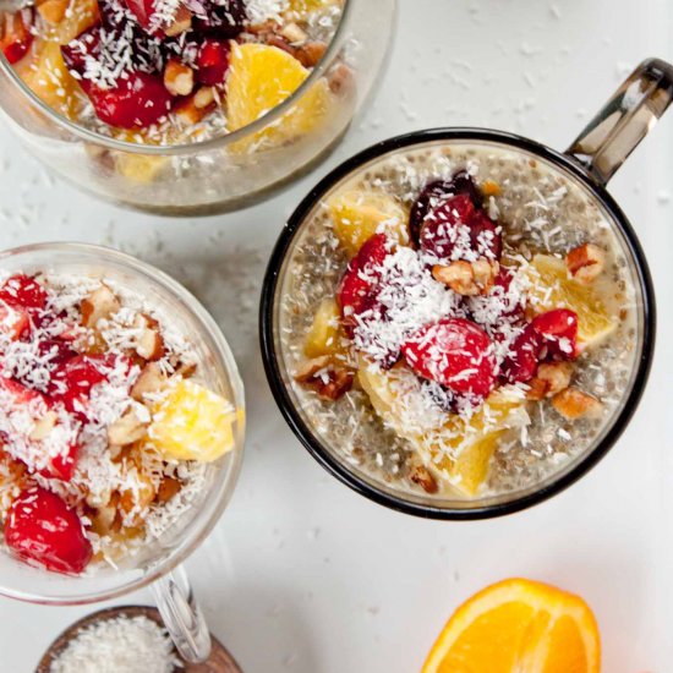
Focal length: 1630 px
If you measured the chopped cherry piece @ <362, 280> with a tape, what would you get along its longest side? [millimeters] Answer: 22 mm.
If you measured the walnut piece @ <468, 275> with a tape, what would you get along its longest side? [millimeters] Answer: 14 mm.
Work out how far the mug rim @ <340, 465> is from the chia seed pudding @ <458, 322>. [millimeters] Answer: 44 mm.
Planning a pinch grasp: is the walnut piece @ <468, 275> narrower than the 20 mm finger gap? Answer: Yes.
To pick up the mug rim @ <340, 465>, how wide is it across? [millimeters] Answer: 90 mm.
